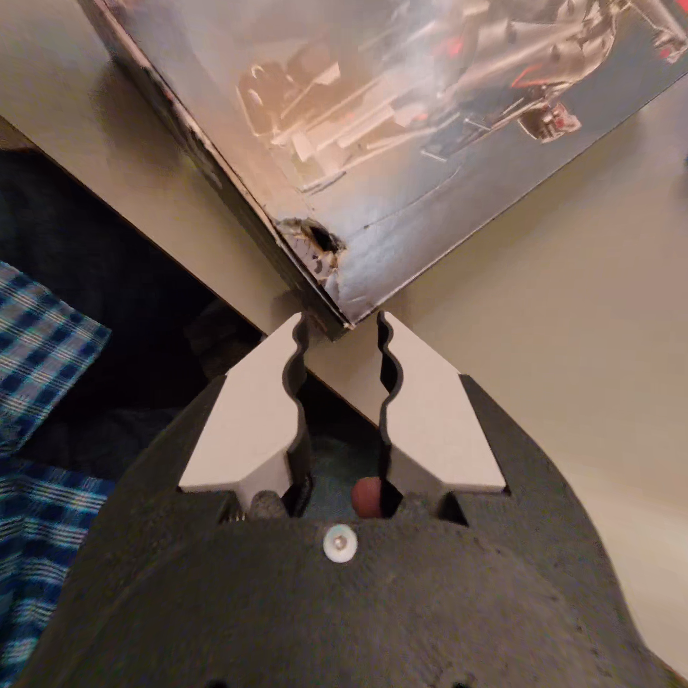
How far away from the viewer does the box at [372, 130] sit?
A. 415 millimeters
B. 672 millimeters
C. 257 millimeters
D. 159 millimeters
D
What's the range from the camera to the point at [684, 145]?
A. 201 millimeters
B. 285 millimeters
B
I'd like to know which is nearer the camera: the point at [323, 239] or the point at [646, 366].
A. the point at [323, 239]
B. the point at [646, 366]
A
